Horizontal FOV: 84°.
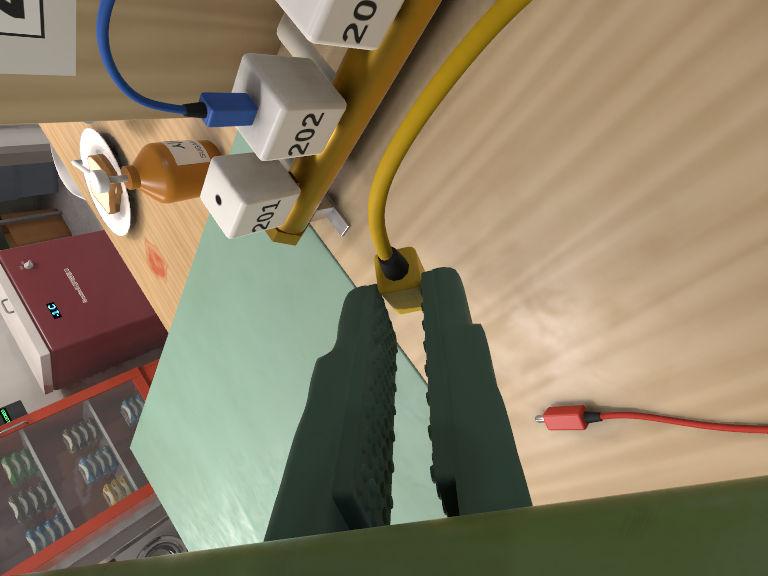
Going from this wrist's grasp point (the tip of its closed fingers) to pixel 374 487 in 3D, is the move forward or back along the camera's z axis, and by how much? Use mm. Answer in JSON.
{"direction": "back", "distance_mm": 69}

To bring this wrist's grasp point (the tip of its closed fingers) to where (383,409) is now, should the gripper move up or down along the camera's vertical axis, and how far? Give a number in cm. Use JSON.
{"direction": "down", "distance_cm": 3.0}

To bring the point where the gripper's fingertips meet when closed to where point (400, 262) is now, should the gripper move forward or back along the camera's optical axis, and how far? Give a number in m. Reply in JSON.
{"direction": "back", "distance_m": 0.030}

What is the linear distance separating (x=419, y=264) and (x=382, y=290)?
0.01m

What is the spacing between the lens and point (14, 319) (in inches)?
79.95

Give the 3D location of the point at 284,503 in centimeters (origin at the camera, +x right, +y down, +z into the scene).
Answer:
(-1.6, 3.4, 6.8)

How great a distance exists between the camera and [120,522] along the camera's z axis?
2.16m

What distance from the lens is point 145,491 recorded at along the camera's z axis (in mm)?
1970

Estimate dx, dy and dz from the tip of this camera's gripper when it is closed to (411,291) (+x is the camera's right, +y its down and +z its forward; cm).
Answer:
(0.0, 0.3, -2.1)

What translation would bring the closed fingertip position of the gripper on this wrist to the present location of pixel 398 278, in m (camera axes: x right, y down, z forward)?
(-0.004, -0.001, -0.025)

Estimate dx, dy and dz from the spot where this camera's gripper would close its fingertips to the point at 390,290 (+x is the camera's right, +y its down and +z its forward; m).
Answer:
(-0.006, 0.003, -0.023)

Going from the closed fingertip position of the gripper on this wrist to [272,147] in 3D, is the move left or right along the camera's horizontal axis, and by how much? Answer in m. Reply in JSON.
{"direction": "left", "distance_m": 0.071}

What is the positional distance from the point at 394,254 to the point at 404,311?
3.4 centimetres

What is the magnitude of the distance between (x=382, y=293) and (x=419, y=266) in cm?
1.4

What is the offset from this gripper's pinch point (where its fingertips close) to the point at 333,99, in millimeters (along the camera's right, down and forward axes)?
(-38, -107, 100)

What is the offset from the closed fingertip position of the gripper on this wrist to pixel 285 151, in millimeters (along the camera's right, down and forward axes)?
(-67, -79, 106)

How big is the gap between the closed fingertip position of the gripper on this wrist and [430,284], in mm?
29

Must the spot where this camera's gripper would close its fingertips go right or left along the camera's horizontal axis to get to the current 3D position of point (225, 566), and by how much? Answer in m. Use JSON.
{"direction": "left", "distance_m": 0.026}

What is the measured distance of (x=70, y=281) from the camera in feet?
6.96

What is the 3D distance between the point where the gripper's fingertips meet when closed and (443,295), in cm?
3.8
